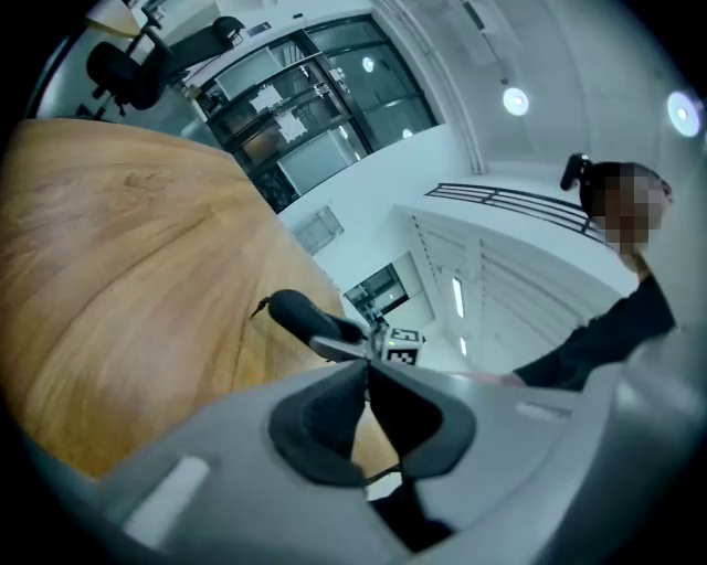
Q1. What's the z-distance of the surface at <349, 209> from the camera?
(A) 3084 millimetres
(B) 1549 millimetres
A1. (A) 3084 millimetres

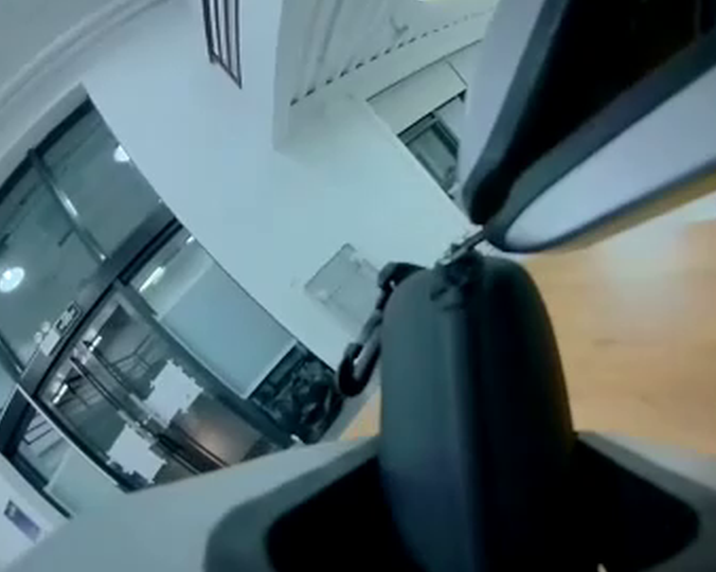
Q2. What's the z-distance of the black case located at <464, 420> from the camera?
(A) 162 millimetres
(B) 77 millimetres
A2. (B) 77 millimetres

